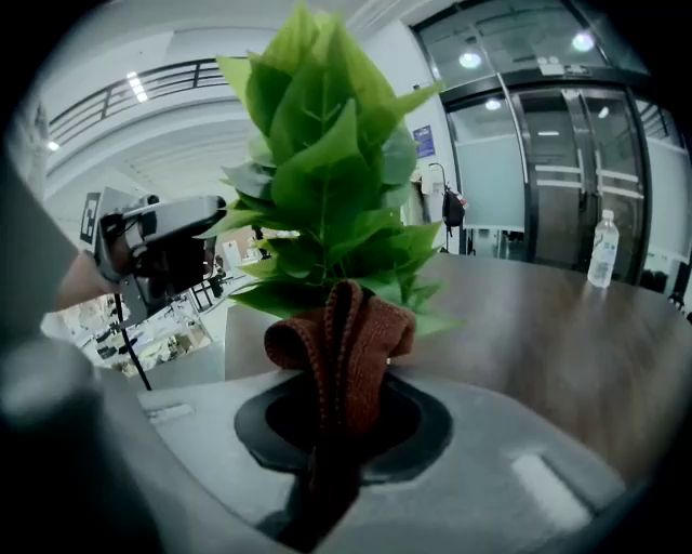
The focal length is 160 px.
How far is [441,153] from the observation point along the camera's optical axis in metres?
1.625

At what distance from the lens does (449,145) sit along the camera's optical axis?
1.618 metres

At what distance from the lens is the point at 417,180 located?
69.33 inches

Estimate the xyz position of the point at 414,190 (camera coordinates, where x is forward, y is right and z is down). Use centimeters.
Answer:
(183.2, 83.3, -110.4)

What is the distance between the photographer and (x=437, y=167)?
1.674 m

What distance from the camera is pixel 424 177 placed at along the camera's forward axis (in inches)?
68.30

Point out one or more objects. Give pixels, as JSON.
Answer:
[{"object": "cloth", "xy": [344, 331]}, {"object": "plant", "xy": [323, 150]}, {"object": "pot", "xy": [362, 363]}, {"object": "bottle", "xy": [602, 250]}]

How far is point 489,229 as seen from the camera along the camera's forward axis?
6.009 feet

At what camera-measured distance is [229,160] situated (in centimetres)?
224.8

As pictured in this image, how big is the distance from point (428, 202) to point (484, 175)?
86.9 centimetres

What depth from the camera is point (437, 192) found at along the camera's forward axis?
6.118ft

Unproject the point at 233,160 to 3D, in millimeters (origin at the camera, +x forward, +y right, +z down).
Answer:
(2288, -2158, -2212)

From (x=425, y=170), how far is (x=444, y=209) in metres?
0.558
